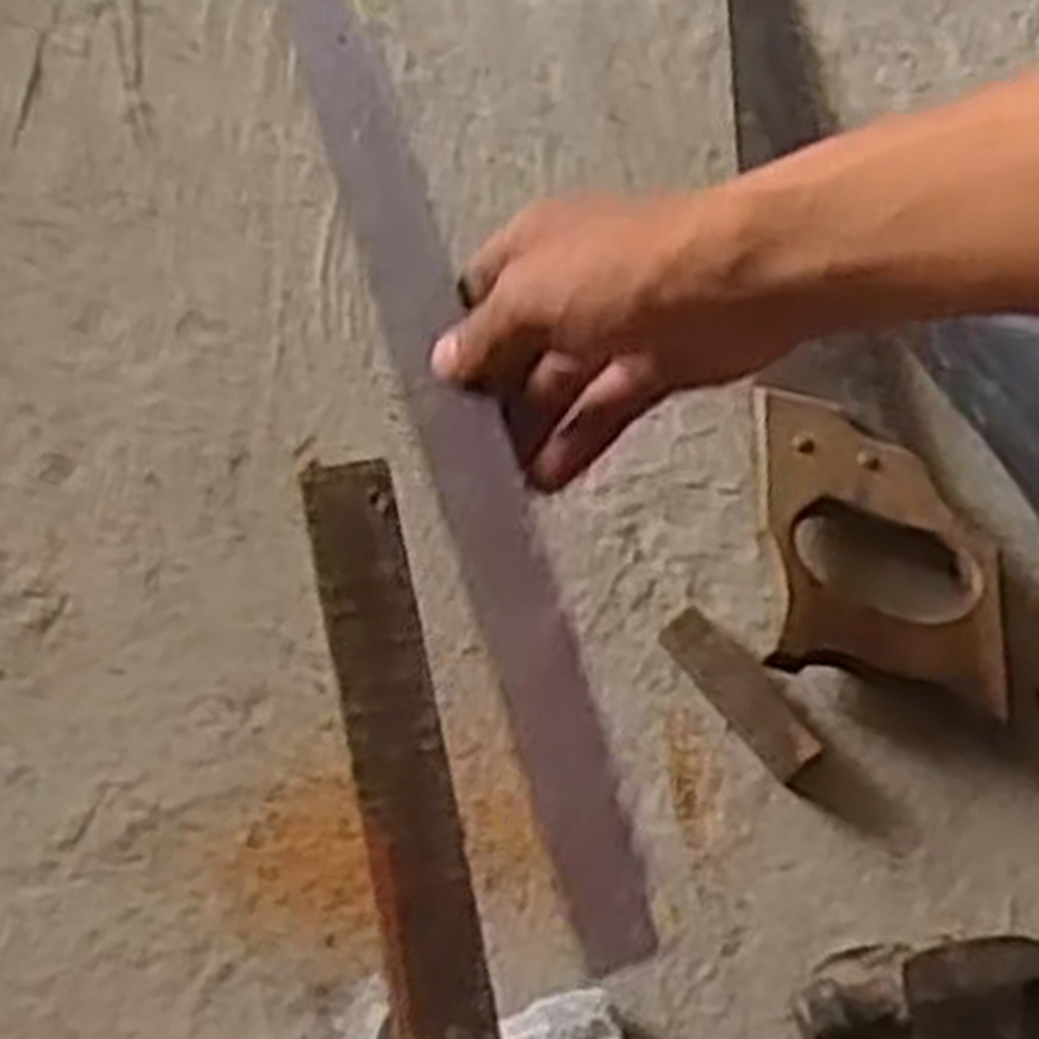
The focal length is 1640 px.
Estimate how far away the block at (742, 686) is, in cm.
66.2
